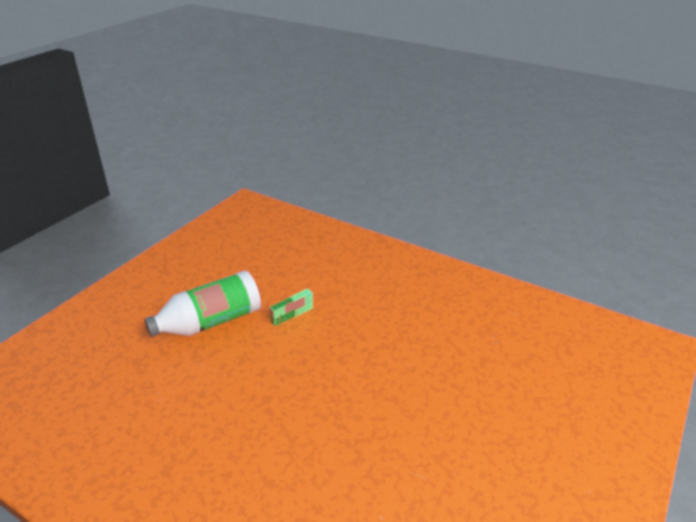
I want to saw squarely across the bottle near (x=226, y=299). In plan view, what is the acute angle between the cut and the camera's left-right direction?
57 deg
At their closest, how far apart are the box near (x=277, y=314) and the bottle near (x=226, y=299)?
19 mm
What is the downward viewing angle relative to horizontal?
36 deg
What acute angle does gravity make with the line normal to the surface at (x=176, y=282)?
0 deg
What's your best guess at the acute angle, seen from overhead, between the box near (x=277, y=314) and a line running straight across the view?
39 deg
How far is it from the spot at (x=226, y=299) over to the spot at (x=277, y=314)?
83 mm
